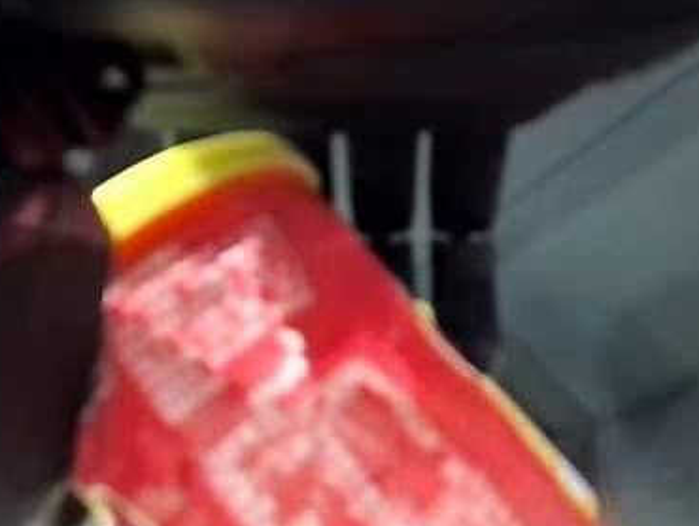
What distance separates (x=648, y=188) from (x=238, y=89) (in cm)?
38.8

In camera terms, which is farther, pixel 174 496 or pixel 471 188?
pixel 471 188

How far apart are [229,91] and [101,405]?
0.046m

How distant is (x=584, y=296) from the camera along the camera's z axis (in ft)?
1.457

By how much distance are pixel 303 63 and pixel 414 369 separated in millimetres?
49

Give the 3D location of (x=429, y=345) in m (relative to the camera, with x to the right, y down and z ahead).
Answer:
(0.013, 0.013, 0.092)

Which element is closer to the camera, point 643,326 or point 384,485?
point 384,485

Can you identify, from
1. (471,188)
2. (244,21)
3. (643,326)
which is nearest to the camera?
(244,21)

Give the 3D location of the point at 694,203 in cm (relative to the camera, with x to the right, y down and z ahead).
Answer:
(23.2, -4.0, 37.9)

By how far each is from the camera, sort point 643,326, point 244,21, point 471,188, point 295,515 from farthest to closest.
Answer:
point 643,326 → point 471,188 → point 295,515 → point 244,21

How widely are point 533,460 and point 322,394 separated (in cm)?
3.6

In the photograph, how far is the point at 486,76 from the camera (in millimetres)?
63

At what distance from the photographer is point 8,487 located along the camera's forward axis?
7.0cm

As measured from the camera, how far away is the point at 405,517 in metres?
0.079

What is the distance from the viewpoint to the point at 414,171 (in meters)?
0.110

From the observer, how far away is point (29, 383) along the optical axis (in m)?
0.067

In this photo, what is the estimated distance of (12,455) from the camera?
2.69 inches

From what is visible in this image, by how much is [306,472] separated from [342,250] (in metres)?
0.034

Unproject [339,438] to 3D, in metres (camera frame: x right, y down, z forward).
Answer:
(-0.001, 0.025, 0.081)

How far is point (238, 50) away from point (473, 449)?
63mm

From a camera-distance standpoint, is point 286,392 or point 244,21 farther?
point 286,392

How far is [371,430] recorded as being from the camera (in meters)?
0.082

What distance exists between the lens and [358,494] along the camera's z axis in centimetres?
7.9
